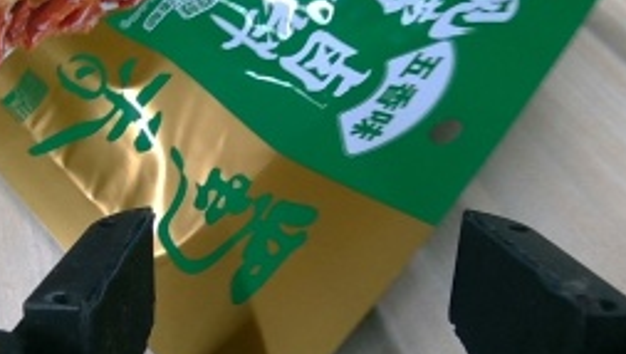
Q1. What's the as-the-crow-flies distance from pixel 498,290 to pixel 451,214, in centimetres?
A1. About 6.1 centimetres.

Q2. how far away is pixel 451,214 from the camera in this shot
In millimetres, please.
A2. Pixel 451,214 sits about 145 millimetres away.

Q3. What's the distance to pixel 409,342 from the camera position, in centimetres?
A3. That's 12.8 centimetres.

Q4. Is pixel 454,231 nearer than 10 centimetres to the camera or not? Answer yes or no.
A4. no

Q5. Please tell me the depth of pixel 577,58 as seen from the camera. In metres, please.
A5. I'd say 0.173 metres.

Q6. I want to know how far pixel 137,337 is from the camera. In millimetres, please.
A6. That's 82 millimetres.

